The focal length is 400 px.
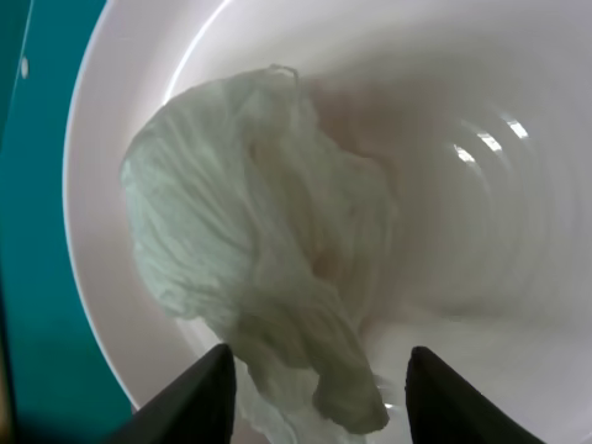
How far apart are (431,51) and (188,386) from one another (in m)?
0.095

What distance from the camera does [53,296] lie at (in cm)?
14.8

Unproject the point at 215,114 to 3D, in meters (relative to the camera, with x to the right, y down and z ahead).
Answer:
(-0.018, -0.024, 0.091)

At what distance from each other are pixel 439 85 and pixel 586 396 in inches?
3.63

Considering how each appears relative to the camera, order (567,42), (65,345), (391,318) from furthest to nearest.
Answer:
(65,345) > (391,318) > (567,42)

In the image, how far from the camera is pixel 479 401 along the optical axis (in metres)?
0.065

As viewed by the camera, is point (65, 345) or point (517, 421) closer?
point (517, 421)

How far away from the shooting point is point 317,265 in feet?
0.318

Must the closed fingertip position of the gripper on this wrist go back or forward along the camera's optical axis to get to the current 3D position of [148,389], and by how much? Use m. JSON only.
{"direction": "forward", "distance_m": 0.025}

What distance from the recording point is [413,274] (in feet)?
0.365

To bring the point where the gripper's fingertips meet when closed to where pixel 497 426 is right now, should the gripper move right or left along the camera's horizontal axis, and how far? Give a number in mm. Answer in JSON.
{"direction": "right", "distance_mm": 24}

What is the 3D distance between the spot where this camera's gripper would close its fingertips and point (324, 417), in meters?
0.012

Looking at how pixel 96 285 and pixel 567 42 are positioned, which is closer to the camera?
pixel 567 42

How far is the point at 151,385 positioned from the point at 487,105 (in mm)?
122

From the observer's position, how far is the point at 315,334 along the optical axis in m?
0.093

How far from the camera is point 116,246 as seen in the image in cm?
12.1

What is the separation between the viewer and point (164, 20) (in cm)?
10.6

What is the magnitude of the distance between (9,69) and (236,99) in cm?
9.5

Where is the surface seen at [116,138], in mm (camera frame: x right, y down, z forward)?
(-50, -23, 115)

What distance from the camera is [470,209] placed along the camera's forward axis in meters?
0.105

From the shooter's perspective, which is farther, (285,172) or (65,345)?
(65,345)

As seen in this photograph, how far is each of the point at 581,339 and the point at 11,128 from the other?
0.188 metres

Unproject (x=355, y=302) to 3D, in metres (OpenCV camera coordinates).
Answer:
(0.016, 0.022, 0.108)

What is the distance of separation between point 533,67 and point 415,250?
0.055 metres

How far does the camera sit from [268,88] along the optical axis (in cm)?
9.4

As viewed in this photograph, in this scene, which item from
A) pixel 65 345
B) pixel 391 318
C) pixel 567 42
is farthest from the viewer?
pixel 65 345

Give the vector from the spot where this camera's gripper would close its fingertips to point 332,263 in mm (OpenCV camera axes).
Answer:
(4, -24, 5)
